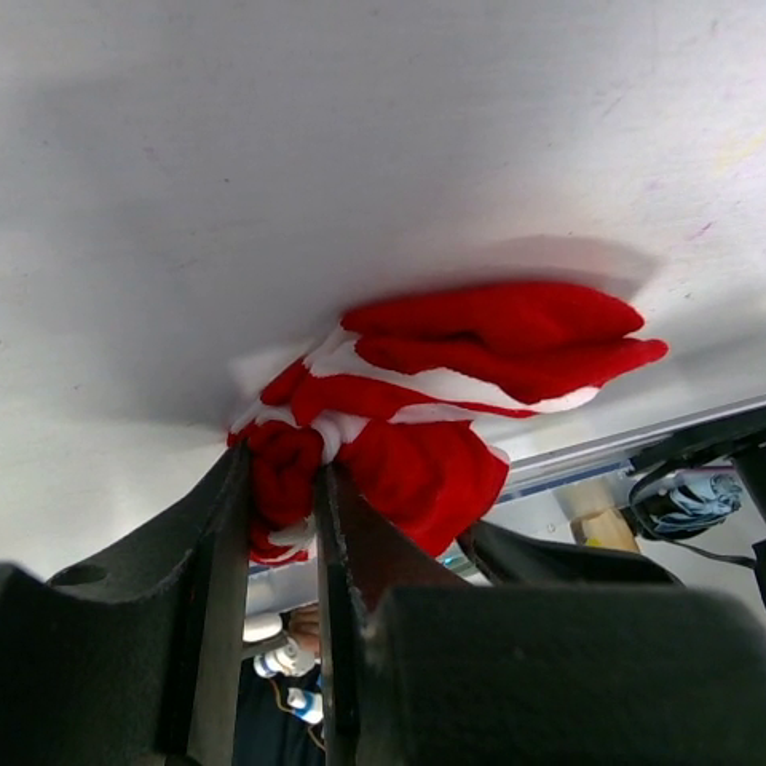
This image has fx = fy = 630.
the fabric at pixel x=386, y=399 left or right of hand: right
